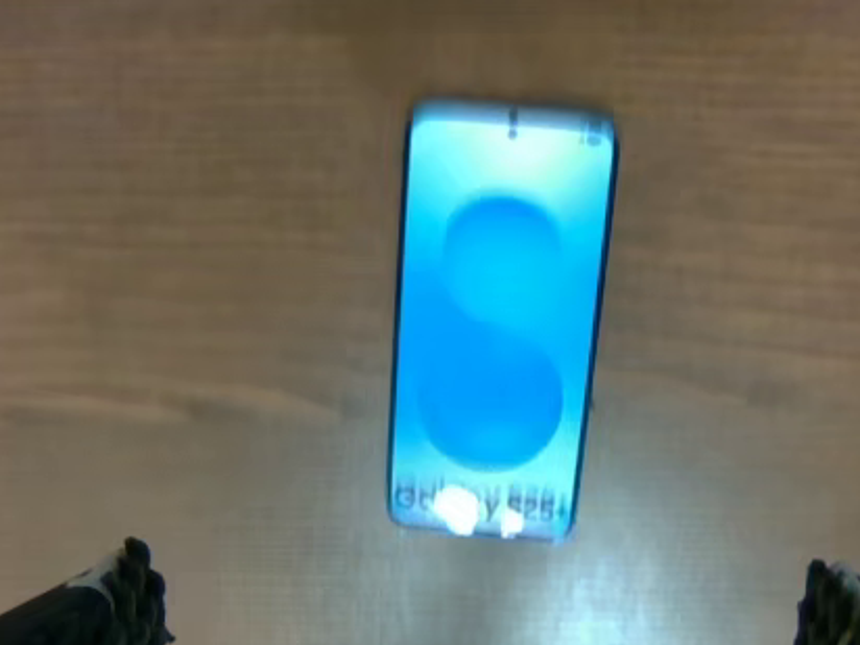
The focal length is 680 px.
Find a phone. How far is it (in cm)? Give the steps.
Location: (510, 163)
Endpoints: (479, 532), (516, 104)
Apparent span = √((516 − 479)² + (532 − 104)²) = 430 px
True span ≈ 16.1 cm
Distance = focal length × true span ÷ apparent span = 680 × 16.1 ÷ 430 = 25.5 cm
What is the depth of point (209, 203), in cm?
25.2
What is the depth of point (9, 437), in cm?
27.5
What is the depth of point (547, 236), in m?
0.242
